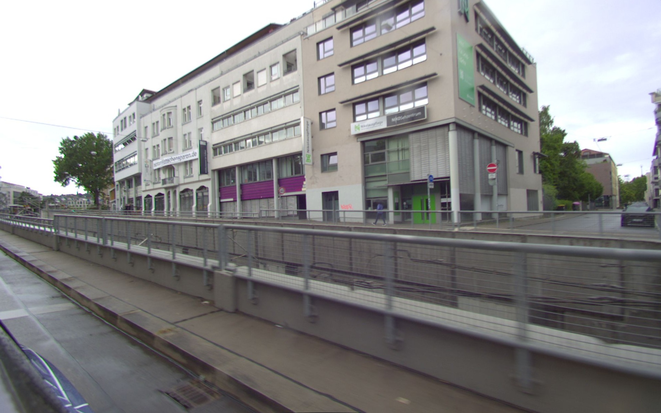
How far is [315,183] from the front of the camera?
3039cm

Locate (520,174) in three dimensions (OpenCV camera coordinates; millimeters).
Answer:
(19126, -2959, 33737)

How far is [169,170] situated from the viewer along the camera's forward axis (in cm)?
4913

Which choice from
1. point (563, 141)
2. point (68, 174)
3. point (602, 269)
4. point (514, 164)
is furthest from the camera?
point (68, 174)

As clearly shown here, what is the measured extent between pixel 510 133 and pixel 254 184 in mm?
25894

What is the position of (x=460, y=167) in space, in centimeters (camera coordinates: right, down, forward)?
(921, -253, 2345)

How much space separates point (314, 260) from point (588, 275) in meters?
9.30

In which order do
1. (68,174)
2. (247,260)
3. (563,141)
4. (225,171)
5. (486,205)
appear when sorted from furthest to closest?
(68,174) > (563,141) > (225,171) > (486,205) > (247,260)

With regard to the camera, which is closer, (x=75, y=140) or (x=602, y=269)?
(x=602, y=269)

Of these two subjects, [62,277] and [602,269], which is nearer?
[62,277]

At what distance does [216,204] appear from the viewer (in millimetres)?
41402

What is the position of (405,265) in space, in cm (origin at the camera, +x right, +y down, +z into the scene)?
(271, 199, 1161)

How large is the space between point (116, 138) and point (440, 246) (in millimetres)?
69656

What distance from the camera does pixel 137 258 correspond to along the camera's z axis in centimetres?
674

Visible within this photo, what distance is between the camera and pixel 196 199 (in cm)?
4384

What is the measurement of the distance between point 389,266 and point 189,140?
40247 mm

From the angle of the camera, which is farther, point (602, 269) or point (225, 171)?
point (225, 171)

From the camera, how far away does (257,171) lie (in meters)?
37.7

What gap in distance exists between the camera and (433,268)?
11033 mm

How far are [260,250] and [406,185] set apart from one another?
1319 cm

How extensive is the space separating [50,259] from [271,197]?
2597 centimetres

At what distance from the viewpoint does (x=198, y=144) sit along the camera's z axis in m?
43.5

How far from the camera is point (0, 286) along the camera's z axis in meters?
6.93
